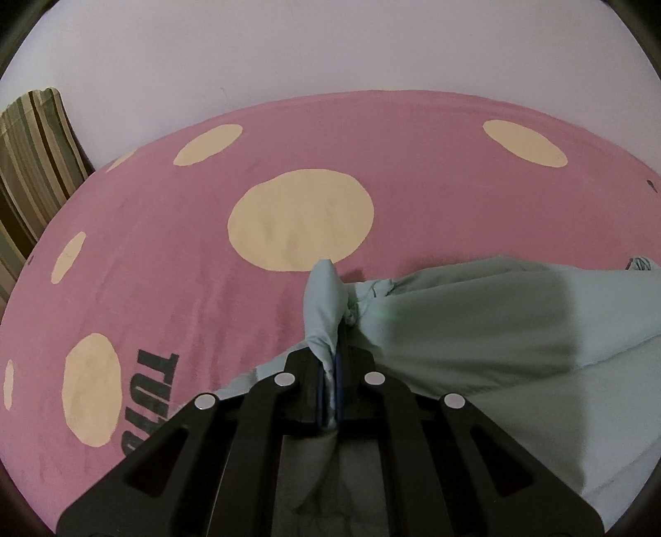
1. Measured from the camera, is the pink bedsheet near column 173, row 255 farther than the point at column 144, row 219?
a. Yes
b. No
b.
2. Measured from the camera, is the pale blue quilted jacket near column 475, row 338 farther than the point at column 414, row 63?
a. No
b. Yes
a.
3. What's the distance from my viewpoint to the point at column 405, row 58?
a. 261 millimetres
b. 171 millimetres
a.
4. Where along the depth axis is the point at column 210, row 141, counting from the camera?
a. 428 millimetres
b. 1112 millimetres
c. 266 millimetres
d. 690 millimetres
c.
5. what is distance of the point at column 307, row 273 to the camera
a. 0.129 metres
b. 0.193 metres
a.
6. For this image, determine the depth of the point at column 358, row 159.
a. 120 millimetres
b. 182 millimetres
b.
